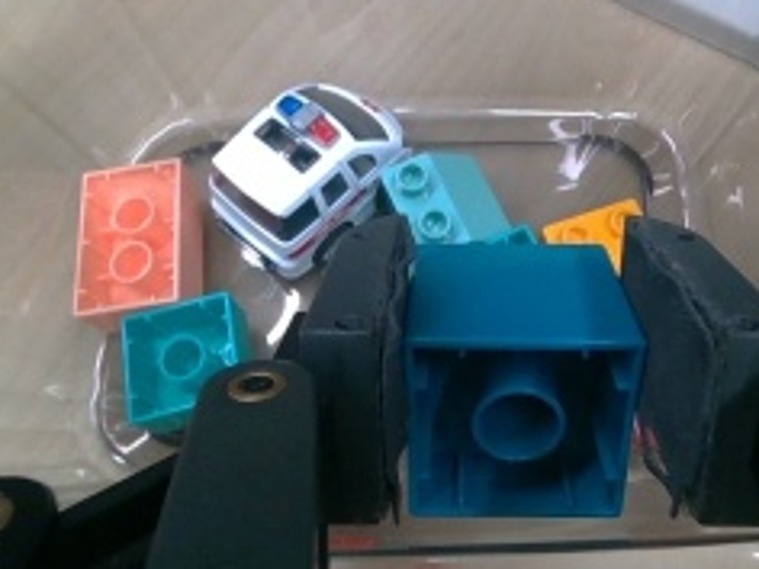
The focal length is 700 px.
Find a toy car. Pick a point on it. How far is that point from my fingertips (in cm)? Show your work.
Where the fingertips would meet: at (515, 287), depth ≈ 11.4 cm
Toy car: at (303, 162), depth ≈ 20.0 cm
Ahead = object depth - fingertip depth = 20.0 - 11.4 = 8.6 cm
Right of the fingertips ≈ -5.3 cm
Down from the fingertips ≈ -3.0 cm
Total distance = sqrt(ahead^2 + right^2 + down^2) = sqrt(8.6^2 + (-5.3)^2 + (-3.0)^2) = 10.5 cm
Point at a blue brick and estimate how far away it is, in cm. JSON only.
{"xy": [525, 345], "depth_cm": 9.1}
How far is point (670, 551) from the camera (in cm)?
20.5
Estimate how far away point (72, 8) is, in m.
0.272
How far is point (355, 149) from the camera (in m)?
0.204
